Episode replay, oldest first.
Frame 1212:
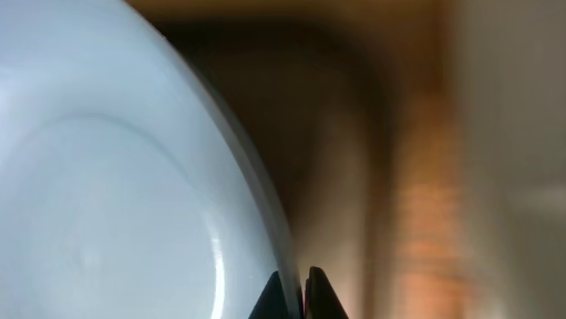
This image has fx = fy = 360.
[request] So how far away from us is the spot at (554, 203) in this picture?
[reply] Approximately 5.5 in.
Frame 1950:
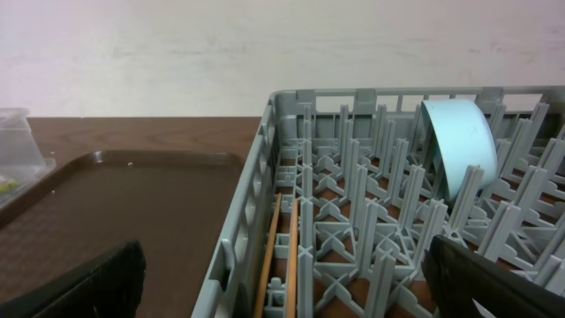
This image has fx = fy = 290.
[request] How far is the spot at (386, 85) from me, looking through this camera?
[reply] Estimated at 21.8 in.
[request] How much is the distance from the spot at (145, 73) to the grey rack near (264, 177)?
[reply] Around 17.0 in.
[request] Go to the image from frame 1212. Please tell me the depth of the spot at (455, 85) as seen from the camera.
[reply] I'd say 5.8 in.
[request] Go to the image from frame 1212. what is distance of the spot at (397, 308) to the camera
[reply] That's 6.1 in.
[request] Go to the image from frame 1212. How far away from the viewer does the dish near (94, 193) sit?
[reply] Roughly 5.6 in.
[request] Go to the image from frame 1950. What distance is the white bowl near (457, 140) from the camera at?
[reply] The white bowl near (457, 140) sits about 11.0 in away.
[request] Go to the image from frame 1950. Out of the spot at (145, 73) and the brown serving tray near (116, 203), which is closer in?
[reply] Looks like the brown serving tray near (116, 203).
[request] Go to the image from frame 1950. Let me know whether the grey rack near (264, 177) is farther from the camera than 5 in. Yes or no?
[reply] Yes.
